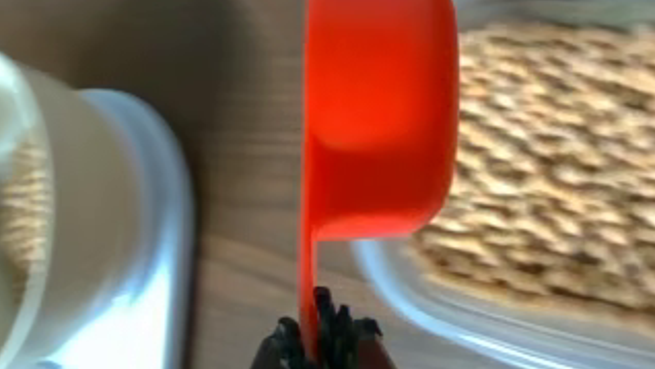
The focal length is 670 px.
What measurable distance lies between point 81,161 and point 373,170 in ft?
0.737

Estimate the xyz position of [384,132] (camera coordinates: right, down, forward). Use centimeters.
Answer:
(0.8, -0.8, 10.1)

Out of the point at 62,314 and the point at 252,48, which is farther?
the point at 252,48

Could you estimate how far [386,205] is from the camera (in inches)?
4.07

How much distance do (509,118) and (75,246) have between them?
0.186 meters

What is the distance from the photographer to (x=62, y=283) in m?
0.283

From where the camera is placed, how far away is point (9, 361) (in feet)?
0.915

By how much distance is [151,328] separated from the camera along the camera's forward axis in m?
0.347

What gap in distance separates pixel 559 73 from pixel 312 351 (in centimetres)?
15.6

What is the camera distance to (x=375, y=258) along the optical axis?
0.222 m

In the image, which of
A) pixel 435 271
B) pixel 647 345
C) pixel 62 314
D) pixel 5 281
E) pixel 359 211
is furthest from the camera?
pixel 5 281

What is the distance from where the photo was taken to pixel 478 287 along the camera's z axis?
21.9 centimetres

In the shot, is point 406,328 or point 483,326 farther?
point 406,328

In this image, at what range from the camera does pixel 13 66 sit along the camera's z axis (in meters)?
0.291

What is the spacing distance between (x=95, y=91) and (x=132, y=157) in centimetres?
6.4

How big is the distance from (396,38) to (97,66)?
354 mm

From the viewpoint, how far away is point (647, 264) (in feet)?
0.656

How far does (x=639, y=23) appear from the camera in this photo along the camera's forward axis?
0.653 feet

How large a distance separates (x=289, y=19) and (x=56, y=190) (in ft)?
0.463

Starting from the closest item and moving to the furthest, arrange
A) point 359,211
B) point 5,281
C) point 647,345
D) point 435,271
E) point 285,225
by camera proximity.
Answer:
point 359,211, point 647,345, point 435,271, point 285,225, point 5,281

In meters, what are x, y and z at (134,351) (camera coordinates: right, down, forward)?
(-0.101, 0.087, 0.352)

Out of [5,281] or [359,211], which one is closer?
[359,211]

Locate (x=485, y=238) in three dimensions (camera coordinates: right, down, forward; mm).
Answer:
(51, 17, 221)
